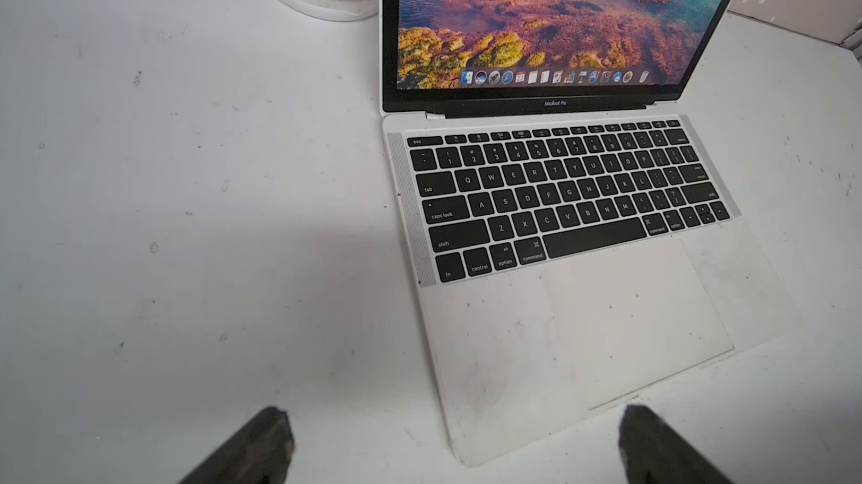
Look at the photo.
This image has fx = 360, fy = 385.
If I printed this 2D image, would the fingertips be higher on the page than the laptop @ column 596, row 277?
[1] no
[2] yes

[1] no

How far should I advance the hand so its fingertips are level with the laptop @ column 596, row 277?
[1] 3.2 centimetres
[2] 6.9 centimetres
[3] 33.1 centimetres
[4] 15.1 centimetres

[4] 15.1 centimetres

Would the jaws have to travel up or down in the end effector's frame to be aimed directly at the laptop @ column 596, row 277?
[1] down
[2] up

[1] down

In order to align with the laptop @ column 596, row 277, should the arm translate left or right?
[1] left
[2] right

[2] right

